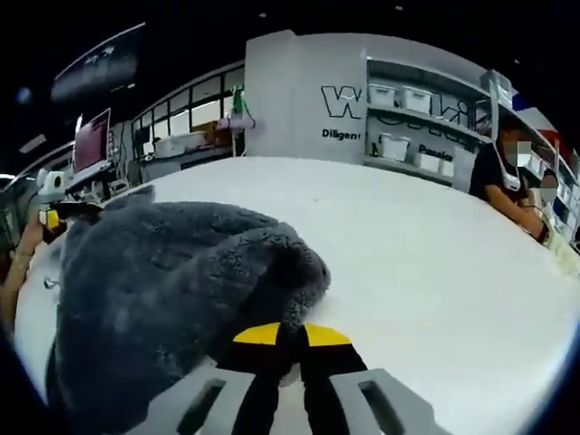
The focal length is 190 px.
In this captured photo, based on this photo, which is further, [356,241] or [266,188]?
[266,188]

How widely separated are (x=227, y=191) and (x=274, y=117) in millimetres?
2473

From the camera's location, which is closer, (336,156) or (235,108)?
(235,108)

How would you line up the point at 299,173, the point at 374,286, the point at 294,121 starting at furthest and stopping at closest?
the point at 294,121 → the point at 299,173 → the point at 374,286

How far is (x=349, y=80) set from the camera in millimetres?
1790

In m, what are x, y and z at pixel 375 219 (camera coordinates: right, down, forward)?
(0.135, -0.023, 0.286)

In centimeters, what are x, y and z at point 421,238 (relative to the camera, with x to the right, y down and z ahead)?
(19.1, 0.7, 23.5)

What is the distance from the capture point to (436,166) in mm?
1472

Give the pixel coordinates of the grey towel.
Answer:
(173, 290)

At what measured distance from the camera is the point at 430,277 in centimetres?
16.3

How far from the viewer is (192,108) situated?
10.678 ft

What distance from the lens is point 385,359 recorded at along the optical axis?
0.320ft

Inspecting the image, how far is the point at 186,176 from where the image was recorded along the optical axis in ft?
2.03

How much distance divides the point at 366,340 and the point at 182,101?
5.27m

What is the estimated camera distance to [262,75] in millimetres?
2034

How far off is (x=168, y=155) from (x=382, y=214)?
92.72 inches

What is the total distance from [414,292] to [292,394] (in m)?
0.14

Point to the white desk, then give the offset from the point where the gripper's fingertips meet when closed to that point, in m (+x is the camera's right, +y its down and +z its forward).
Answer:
(426,263), offset (0.149, -0.020, 0.058)

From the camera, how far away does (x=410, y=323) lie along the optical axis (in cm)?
12.1
